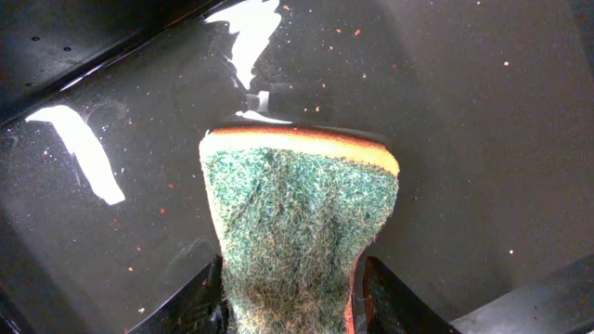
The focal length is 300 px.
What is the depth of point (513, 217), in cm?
11.3
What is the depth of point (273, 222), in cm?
7.9
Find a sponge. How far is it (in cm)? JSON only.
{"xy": [302, 182], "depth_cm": 7.7}
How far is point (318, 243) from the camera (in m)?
0.08
